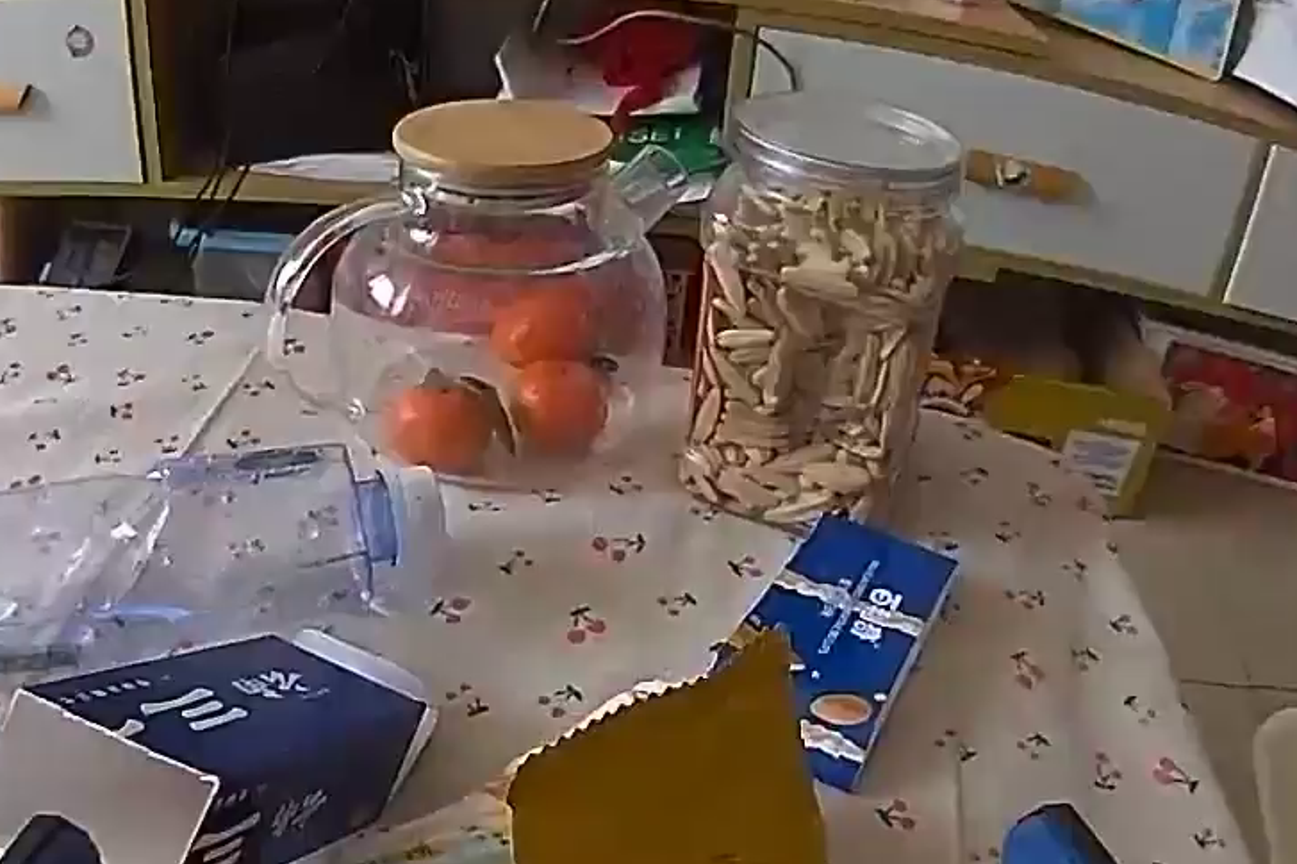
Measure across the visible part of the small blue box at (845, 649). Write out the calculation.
Actual size ≈ 5.7 cm
Opposite edges: (753, 604), (905, 679)
Size in the image = √((905 − 753)² + (679 − 604)²) = 169 px
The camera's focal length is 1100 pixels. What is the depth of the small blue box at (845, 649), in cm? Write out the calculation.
Depth = focal length × actual size / size in the image = 1100 × 5.7 / 169 = 37.1 cm
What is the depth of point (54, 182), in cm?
101.0
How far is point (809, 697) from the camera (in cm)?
33.2
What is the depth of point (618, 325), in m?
0.423
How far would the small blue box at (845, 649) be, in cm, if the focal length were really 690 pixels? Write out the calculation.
Depth = focal length × actual size / size in the image = 690 × 5.7 / 169 = 23.3 cm
